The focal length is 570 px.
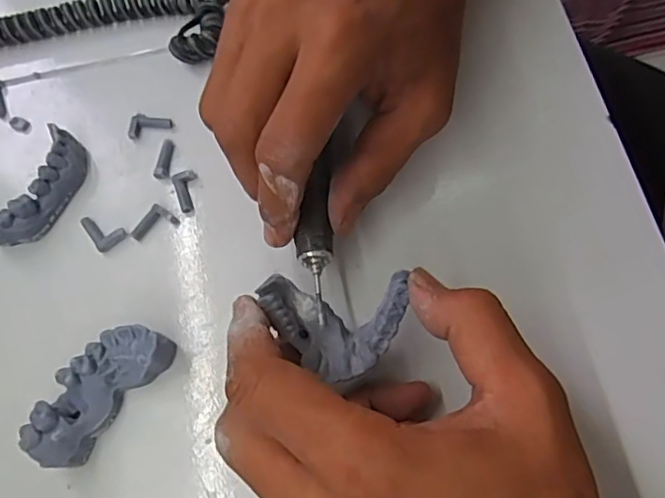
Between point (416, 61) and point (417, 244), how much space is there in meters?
0.089

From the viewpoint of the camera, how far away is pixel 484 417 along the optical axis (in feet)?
0.620

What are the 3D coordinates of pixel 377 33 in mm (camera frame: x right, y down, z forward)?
(17, -79, 210)

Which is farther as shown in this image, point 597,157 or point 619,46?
point 619,46

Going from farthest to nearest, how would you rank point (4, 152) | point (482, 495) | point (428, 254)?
point (4, 152)
point (428, 254)
point (482, 495)

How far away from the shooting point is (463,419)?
19.1 cm

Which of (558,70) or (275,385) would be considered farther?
(558,70)

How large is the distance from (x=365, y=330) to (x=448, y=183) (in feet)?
0.298

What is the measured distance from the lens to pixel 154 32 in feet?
1.083

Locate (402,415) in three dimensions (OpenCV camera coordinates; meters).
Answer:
(0.029, 0.068, 0.234)

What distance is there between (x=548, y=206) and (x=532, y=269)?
0.111 feet

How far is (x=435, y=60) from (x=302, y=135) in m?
0.071

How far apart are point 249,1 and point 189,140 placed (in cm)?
9.4

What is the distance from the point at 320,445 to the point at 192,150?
0.180m

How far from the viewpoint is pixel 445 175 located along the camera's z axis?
284mm

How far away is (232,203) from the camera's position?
287mm

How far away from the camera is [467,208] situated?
11.09 inches

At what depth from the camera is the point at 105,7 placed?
1.068 feet

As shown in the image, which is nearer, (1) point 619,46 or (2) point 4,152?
(2) point 4,152

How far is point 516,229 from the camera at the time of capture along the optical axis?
11.05 inches

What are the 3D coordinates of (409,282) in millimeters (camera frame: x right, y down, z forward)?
(30, 13, 222)

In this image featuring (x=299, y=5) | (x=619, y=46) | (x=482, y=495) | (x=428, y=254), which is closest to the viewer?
(x=482, y=495)

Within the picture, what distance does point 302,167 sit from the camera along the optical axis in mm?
219
